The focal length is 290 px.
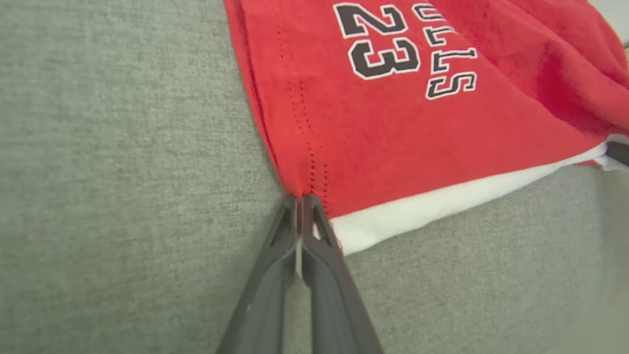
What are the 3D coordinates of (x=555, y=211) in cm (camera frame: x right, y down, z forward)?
(14.0, 2.0, 17.0)

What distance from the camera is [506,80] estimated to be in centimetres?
13.8

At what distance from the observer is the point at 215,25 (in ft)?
0.302

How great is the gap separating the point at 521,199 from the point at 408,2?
116mm

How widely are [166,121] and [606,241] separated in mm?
274

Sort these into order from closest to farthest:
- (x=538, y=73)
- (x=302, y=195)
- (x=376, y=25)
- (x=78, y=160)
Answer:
(x=78, y=160) → (x=302, y=195) → (x=376, y=25) → (x=538, y=73)

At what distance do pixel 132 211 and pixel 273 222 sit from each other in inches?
1.52

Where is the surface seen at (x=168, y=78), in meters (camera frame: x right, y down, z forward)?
(-0.044, -0.030, 0.082)

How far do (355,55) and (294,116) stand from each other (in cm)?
3.7

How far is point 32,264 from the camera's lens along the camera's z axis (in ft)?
0.202

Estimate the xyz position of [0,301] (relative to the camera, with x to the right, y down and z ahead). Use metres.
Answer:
(-0.073, 0.029, 0.058)

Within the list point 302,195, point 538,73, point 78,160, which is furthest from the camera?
point 538,73

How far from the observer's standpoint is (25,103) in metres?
0.065

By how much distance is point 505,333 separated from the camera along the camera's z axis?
13.7 cm

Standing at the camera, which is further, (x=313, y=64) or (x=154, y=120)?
(x=313, y=64)

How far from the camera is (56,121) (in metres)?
0.068

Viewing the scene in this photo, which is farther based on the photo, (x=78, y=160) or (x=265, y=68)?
(x=265, y=68)

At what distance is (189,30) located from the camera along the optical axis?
88 mm

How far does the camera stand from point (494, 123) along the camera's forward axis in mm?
132

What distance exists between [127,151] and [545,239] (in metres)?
0.203

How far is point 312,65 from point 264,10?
0.084ft

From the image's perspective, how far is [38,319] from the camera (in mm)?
61
